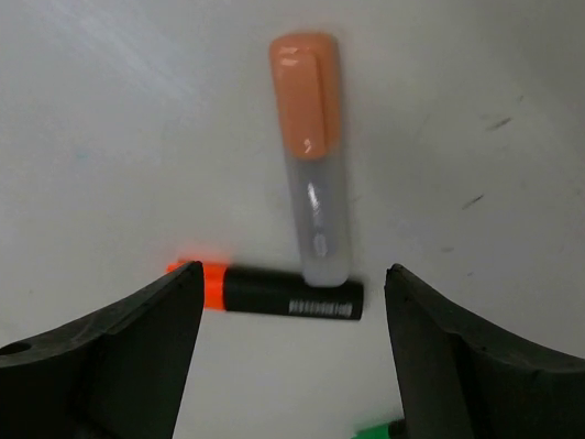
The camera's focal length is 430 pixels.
Prompt: My fingers vs the orange marker at (304, 58): how far apart, left to right?
Response: right: 0.3 cm

Prompt: Estimate how far from the lens the orange marker at (304, 58) is.
Response: approximately 15.2 cm

